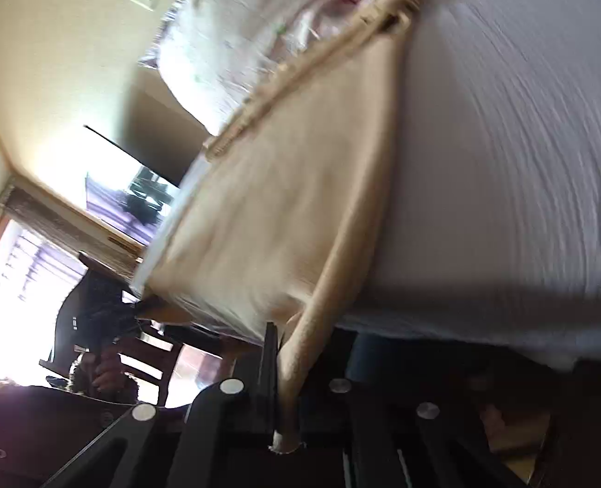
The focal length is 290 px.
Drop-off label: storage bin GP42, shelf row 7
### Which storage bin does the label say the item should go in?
Bin GP42

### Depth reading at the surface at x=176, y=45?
roughly 0.501 meters

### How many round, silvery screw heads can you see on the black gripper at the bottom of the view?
There are four round, silvery screw heads.

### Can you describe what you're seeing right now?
A black gripper is holding one end of a beige piece of fabric beside a pale, cloth-covered surface in a room with daylight coming in on the left.

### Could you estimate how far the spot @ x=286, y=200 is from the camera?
roughly 0.161 meters

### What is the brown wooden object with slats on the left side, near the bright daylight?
It is a wooden chair.

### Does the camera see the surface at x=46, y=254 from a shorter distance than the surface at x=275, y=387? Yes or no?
no

